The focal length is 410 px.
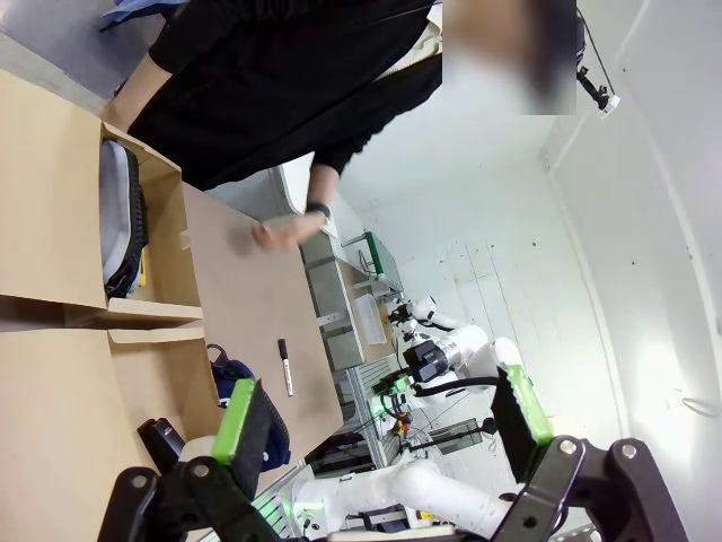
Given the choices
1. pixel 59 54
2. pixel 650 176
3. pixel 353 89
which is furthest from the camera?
pixel 650 176

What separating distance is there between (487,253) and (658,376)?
172.4 cm

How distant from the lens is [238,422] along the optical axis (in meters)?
0.109

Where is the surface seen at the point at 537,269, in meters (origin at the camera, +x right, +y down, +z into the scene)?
(1.495, -0.065, 3.246)

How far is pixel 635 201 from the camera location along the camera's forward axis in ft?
7.425

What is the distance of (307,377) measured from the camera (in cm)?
104.5

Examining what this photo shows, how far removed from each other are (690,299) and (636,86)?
4.323 feet

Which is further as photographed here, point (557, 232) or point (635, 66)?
point (557, 232)

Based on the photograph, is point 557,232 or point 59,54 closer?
point 59,54

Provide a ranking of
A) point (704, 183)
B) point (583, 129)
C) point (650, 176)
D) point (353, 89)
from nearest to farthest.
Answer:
1. point (353, 89)
2. point (704, 183)
3. point (650, 176)
4. point (583, 129)

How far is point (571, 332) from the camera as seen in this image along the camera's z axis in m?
3.107

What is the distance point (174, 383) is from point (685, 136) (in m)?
2.437

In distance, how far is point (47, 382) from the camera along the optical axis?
0.263 metres

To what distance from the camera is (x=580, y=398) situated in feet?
9.823

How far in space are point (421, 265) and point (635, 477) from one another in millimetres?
3345

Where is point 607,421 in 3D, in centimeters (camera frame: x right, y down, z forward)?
(210.9, 123.6, 290.6)

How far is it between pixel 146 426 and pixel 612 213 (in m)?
3.084

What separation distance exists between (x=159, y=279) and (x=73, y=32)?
1.629 metres

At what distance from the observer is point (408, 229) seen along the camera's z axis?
11.361 ft

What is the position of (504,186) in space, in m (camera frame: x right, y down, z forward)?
(1.275, -0.798, 3.418)

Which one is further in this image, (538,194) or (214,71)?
(538,194)

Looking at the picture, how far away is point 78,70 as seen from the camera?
129.9 cm

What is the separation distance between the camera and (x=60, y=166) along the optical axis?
337 mm
